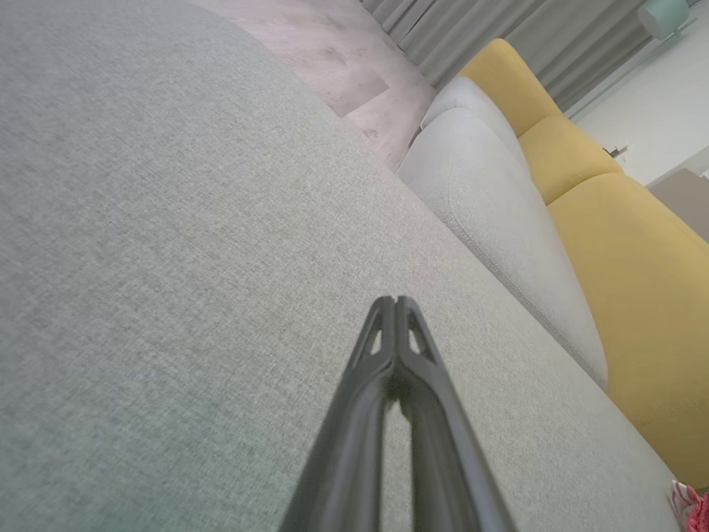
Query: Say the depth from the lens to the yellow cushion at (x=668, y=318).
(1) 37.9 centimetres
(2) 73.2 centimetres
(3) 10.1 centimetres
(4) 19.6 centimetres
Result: (2)
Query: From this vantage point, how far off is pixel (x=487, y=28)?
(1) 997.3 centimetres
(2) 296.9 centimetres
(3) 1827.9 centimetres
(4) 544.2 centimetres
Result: (2)
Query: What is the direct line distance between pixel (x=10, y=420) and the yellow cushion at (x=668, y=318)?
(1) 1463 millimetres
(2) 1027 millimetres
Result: (2)
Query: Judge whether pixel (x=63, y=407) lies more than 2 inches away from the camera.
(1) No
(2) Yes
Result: (2)
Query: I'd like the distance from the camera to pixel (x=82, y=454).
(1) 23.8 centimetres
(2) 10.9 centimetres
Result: (2)
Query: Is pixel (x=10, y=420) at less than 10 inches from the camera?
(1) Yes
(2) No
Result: (1)
